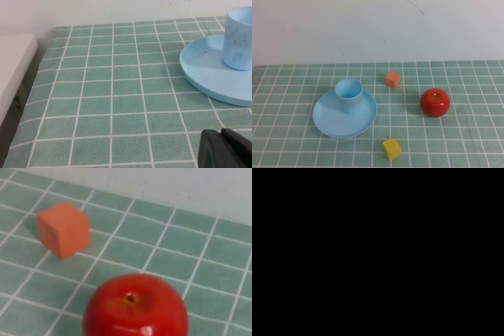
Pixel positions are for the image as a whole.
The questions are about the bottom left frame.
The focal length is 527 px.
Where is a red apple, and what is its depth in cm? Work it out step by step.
Position in the image: (135, 325)
Opposite edges: (83, 326), (188, 326)
Apparent size = 188 − 83 = 105 px
Physical size ≈ 7.9 cm
Depth = focal length × physical size / apparent size = 527 × 7.9 / 105 = 39.7 cm
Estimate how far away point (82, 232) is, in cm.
51.5
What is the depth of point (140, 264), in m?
0.516
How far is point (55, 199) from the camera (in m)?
0.573
